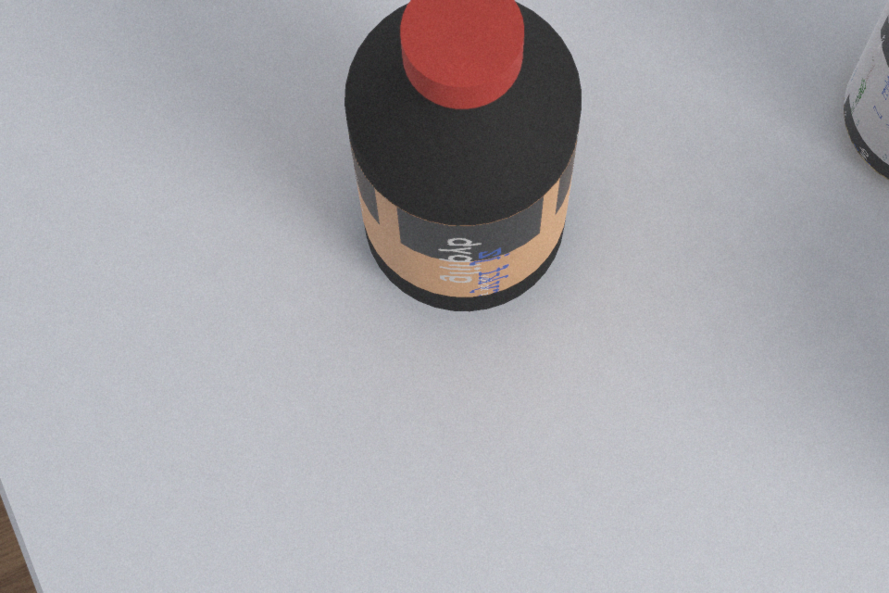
For this image, determine the depth of the surface at <366, 18>. Measure in centimeters.
=> 57.5
When you look at this picture and think about how far things are from the camera, which would you say is nearer, the bottle at <463, 148> or the surface at <88, 516>?
=> bottle at <463, 148>
From where this photo was taken, how far away is the surface at <416, 140> in centimeters?
=> 45.0
What is the distance between the surface at <492, 253> and the surface at <366, 18>, measured point to point in centimeters?
=> 11.8
